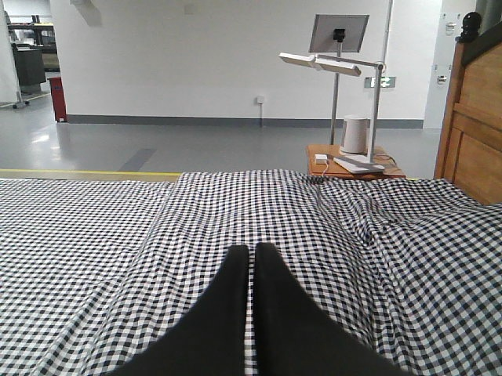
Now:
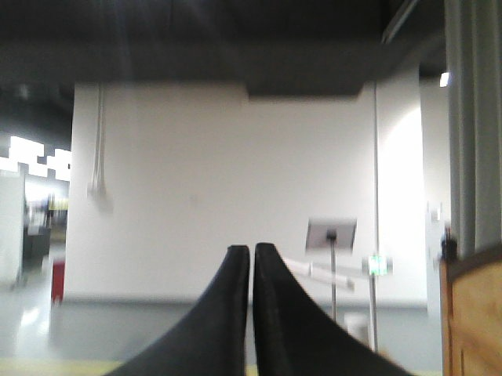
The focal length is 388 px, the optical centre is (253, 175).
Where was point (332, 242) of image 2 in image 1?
[338, 43]
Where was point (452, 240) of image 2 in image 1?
[476, 13]
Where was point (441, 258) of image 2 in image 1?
[458, 40]
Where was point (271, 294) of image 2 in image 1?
on the gripper
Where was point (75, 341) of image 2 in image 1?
[85, 151]
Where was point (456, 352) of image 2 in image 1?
[455, 135]
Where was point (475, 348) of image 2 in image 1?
[477, 127]
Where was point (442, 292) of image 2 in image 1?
[453, 77]
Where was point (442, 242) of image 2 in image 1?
[465, 20]
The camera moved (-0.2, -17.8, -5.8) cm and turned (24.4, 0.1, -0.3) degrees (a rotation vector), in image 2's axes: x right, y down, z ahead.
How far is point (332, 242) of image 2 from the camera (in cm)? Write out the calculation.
Match in image 1: (338, 43)
Lens distortion: small
Without the rotation = (338, 43) rotated by (-24.4, -0.1, 0.3) degrees = (333, 214)
Shift in y = 214 - 242 = -28 px
Pixels from centre = 214 - 175 = 39 px
Depth = (focal length * move down - pixels from centre * move ahead) / shift = (388 * (-17.8) - 39 * (-5.8)) / (-28) = (-6906.4 - (-226.2)) / (-28) = -6680.2 / (-28) = 238.6 cm
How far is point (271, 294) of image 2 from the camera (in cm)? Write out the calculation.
Match in image 1: it moves with the camera, so can't triangulate
Depth ≈ 8.6 cm
